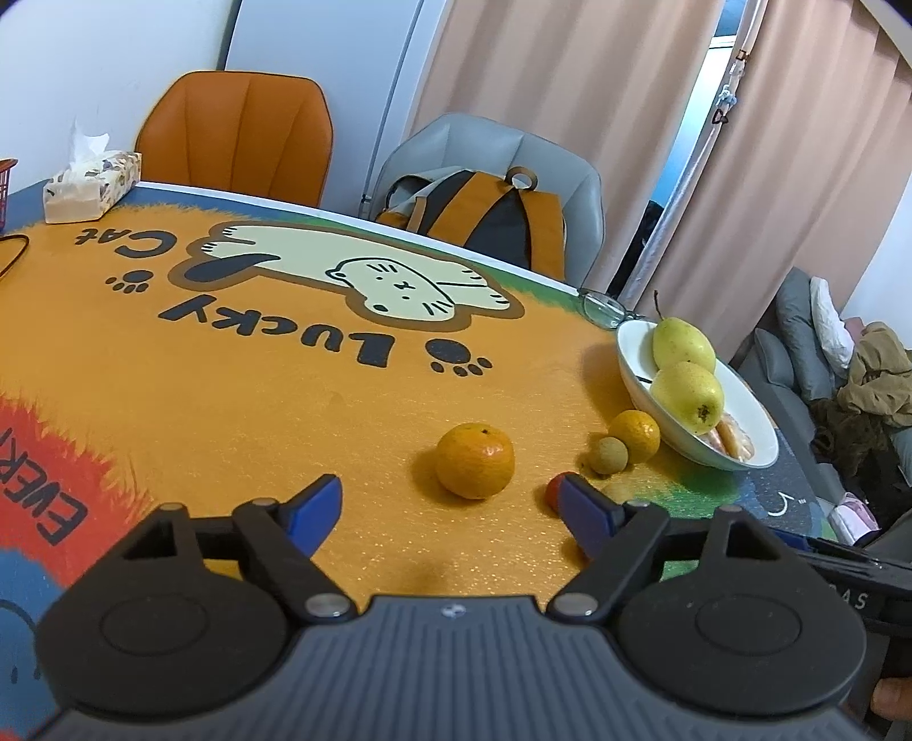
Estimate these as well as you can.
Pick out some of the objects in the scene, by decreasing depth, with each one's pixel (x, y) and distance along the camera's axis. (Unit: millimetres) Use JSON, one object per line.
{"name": "gray sofa", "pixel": [785, 365], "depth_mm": 1582}
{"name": "orange leather chair", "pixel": [257, 134], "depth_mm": 801}
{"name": "gray chair", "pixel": [467, 141], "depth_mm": 799}
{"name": "black and brown backpack", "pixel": [505, 218], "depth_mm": 734}
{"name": "eyeglasses", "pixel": [605, 312], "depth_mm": 498}
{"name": "white bowl", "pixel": [634, 337], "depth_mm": 403}
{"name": "yellow green pear", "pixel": [675, 340], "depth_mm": 384}
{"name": "yellow green pear", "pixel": [690, 393], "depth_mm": 285}
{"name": "small yellow orange fruit", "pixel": [639, 431], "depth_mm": 273}
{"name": "small red fruit", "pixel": [552, 488], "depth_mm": 241}
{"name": "small yellow orange fruit", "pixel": [473, 460], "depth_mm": 215}

